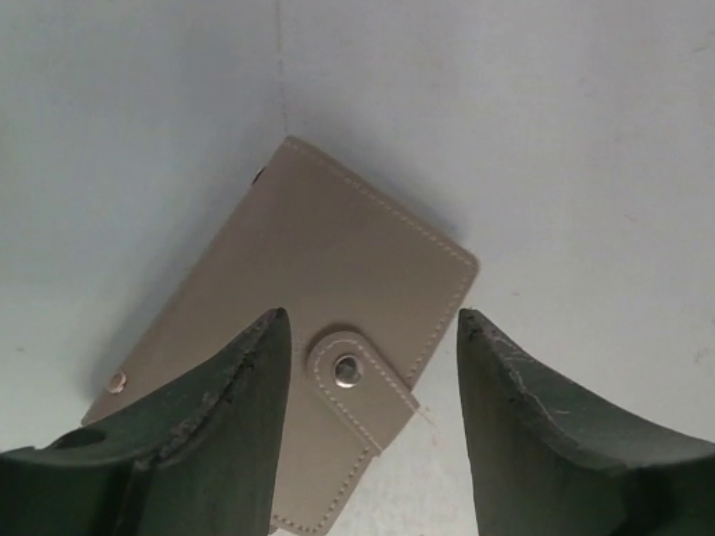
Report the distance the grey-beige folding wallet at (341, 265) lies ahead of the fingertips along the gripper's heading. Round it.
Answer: 3 cm
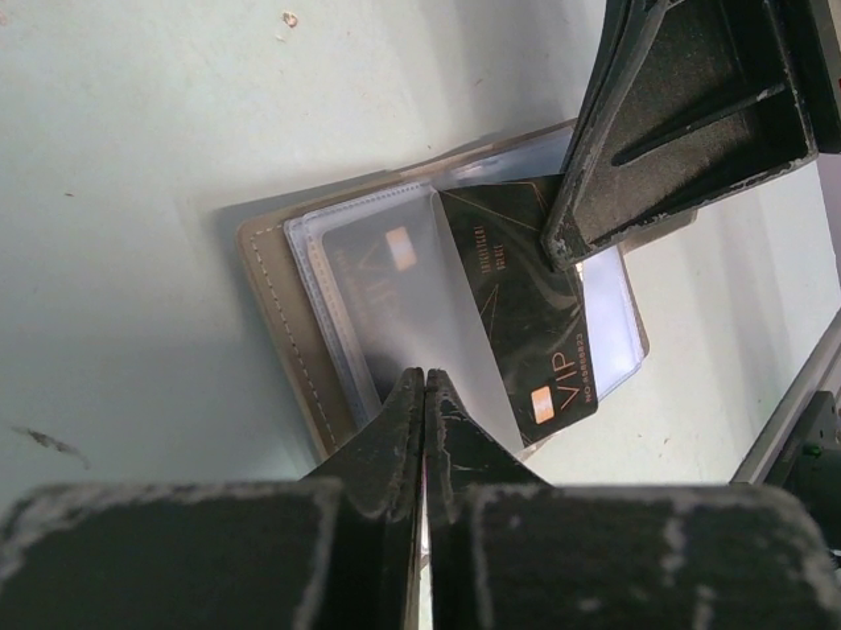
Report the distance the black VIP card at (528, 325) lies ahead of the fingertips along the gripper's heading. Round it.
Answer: 3 cm
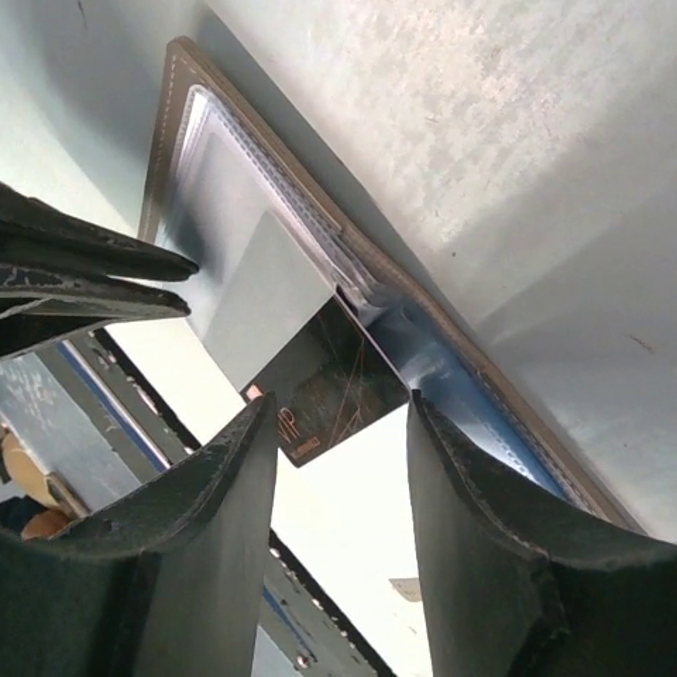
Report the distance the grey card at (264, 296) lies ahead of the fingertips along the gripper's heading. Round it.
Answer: 3 cm
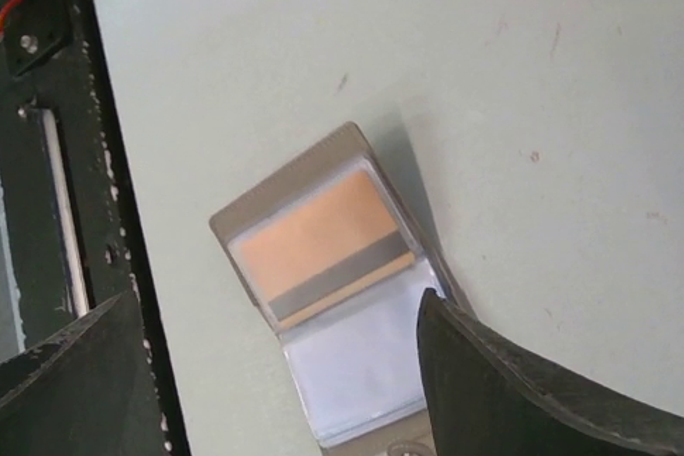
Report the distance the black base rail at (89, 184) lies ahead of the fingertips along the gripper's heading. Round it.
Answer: 23 cm
